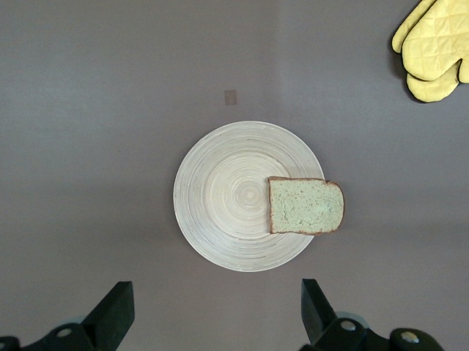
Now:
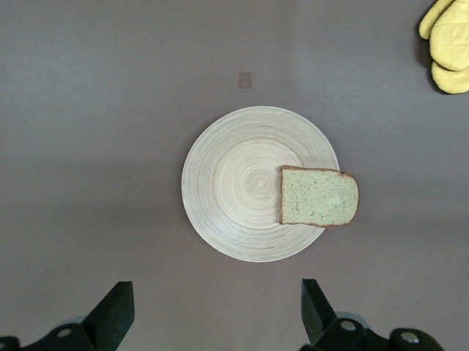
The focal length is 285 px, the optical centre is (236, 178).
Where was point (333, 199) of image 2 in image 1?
[320, 207]
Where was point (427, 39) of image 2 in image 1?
[400, 53]
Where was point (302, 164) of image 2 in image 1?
[288, 175]
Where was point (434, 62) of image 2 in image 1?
[408, 74]
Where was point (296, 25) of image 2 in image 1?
[276, 45]
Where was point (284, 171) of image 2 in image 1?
[272, 182]
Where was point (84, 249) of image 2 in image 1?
[82, 265]
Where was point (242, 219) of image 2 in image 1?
[233, 230]
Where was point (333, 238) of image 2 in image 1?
[322, 245]
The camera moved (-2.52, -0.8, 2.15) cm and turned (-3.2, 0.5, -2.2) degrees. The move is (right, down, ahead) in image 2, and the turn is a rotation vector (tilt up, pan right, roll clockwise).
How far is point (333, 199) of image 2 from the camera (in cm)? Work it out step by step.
In image 1: (320, 207)
Lens distortion: small
With the camera's turn undone = (320, 207) rotated by (3.2, -0.5, 2.2) degrees = (316, 194)
Parallax in x = 316 - 333 = -17 px
Pixels from centre = 316 - 236 = 80 px
Depth = (focal length × move right - pixels from centre × move ahead) / parallax = (285 × (-2.52) - 80 × 2.15) / (-17) = (-718.2 - 172) / (-17) = -890.2 / (-17) = 52.4 cm
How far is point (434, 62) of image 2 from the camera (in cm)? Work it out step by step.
In image 1: (408, 74)
Lens distortion: small
With the camera's turn undone = (408, 74) rotated by (3.2, -0.5, 2.2) degrees = (413, 63)
Parallax in x = 413 - 434 = -21 px
Pixels from centre = 413 - 236 = 177 px
Depth = (focal length × move right - pixels from centre × move ahead) / parallax = (285 × (-2.52) - 177 × 2.15) / (-21) = (-718.2 - 380.55) / (-21) = -1098.75 / (-21) = 52.3 cm
